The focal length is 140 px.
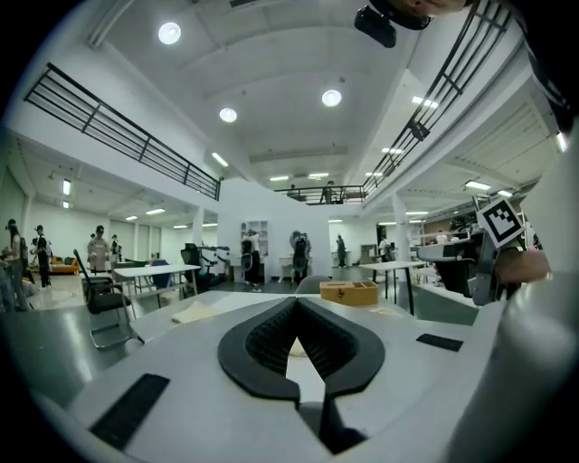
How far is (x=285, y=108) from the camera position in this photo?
13.527 ft

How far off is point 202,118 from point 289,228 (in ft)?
16.507

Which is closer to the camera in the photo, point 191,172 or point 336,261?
point 191,172

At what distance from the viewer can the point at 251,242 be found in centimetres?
363.0

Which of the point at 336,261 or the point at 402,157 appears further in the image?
the point at 336,261

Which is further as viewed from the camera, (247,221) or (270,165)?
(270,165)

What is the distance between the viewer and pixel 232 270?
3830 millimetres

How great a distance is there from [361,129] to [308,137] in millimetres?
2391

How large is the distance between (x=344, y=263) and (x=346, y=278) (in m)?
2.040

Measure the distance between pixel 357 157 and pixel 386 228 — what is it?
148.28 inches

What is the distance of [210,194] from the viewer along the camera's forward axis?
469.1 centimetres

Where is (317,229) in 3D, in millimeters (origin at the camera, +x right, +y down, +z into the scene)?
(719, -35, 4251)

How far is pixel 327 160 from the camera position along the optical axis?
23.851ft

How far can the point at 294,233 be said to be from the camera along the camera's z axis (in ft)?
13.923

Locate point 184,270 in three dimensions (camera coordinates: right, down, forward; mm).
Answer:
(-1511, 558, 1547)

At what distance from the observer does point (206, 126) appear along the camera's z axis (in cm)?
375.7

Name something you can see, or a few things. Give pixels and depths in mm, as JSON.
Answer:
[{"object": "pants", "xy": [194, 313], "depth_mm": 506}]

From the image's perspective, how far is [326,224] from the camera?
425.5 cm
